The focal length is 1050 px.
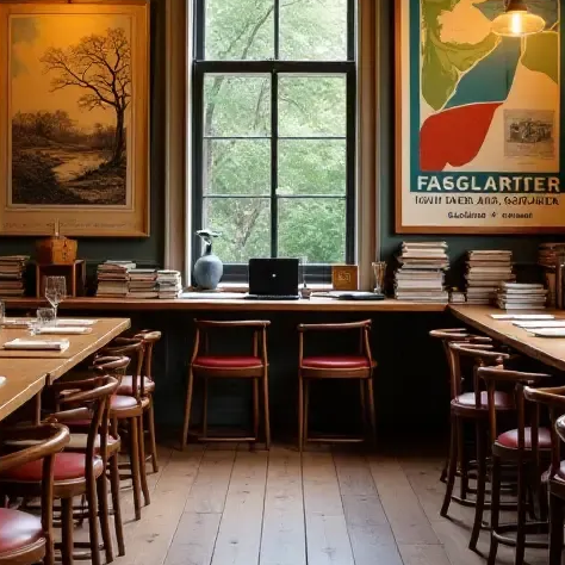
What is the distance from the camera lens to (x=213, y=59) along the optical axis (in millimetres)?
7456

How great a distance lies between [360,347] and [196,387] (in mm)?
1167

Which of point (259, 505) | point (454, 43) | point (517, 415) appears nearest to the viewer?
point (517, 415)

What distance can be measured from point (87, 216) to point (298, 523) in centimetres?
306

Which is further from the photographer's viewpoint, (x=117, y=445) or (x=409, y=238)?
(x=409, y=238)

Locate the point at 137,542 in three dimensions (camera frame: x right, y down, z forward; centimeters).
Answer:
(-65, 117, 481)

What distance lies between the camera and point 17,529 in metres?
3.12

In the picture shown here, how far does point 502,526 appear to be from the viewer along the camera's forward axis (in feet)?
15.8

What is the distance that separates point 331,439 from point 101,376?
2707mm

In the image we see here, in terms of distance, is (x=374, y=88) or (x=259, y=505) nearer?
(x=259, y=505)

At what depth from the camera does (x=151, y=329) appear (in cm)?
721

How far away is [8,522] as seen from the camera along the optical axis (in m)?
3.18

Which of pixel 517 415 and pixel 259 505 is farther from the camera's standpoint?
pixel 259 505

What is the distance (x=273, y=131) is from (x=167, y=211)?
3.16 ft

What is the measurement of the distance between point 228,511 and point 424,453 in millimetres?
1780

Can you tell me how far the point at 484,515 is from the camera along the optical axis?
5.43 m

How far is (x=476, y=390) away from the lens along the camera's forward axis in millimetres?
4844

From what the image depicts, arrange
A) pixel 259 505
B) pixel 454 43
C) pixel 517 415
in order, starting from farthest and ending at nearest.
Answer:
1. pixel 454 43
2. pixel 259 505
3. pixel 517 415

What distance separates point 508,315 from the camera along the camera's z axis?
6229 mm

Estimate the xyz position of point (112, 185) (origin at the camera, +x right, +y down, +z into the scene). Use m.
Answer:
(-1.18, -0.68, 7.24)

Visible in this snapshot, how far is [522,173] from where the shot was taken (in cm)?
715

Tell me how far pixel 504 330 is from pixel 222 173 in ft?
9.12

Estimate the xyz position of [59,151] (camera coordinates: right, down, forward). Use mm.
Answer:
(-1546, -906, 7230)
